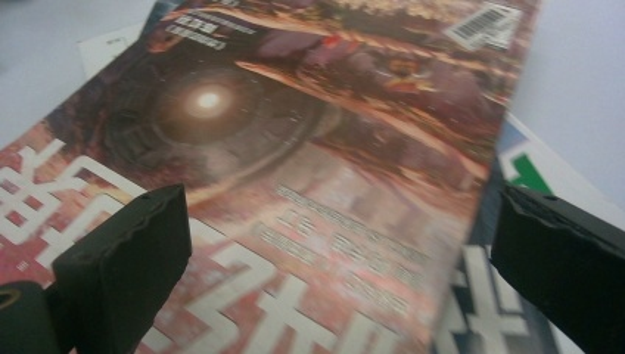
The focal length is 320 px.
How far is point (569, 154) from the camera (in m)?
0.16
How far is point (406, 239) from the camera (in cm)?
11.2
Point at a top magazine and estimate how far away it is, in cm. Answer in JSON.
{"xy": [316, 106], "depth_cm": 14.4}
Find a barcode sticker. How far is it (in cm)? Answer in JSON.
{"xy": [488, 27], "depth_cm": 16.8}
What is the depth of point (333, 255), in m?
0.11
